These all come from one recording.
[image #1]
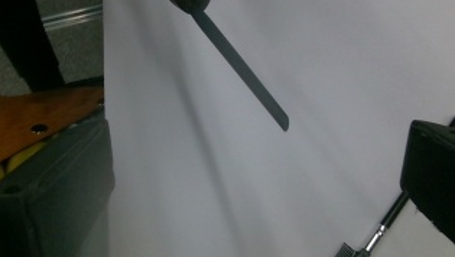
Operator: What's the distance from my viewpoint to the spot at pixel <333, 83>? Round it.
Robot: 26 centimetres
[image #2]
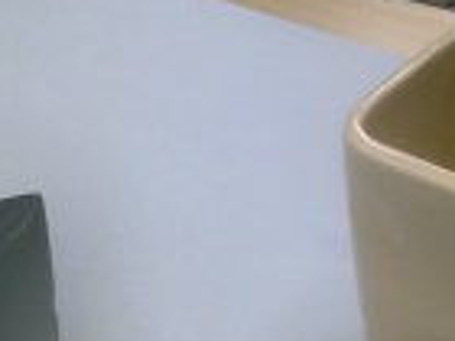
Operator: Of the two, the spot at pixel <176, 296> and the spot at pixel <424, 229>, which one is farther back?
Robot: The spot at pixel <176, 296>
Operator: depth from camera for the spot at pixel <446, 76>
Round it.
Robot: 21 centimetres
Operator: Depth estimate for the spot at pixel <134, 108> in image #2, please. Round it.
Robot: 43 centimetres
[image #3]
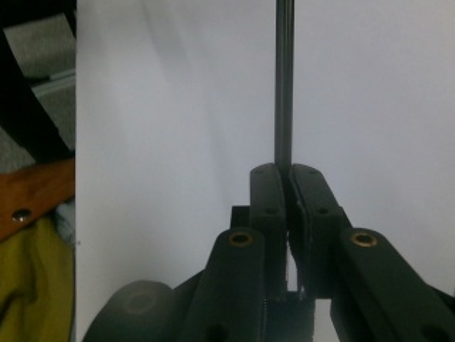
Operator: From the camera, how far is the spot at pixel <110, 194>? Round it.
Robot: 24 centimetres
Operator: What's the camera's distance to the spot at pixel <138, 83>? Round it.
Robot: 29 centimetres
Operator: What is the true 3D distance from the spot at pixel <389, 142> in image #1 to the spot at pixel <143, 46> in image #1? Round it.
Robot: 22 centimetres
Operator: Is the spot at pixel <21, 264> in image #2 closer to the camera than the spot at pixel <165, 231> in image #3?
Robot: Yes
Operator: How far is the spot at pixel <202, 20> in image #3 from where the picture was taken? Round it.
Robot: 32 centimetres
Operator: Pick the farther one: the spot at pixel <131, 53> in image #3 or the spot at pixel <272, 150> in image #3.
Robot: The spot at pixel <131, 53> in image #3
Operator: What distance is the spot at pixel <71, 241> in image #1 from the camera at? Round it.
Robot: 7 centimetres
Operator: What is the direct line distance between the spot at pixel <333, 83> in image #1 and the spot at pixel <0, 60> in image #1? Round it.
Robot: 143 centimetres
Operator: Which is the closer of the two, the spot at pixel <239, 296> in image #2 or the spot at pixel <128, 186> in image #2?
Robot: The spot at pixel <239, 296> in image #2
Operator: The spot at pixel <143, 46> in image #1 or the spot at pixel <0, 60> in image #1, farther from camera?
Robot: The spot at pixel <0, 60> in image #1
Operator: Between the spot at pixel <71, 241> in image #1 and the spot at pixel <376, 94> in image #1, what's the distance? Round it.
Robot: 24 centimetres
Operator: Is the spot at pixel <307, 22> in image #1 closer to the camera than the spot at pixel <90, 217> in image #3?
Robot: No
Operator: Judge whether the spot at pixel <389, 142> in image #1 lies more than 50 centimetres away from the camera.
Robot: No
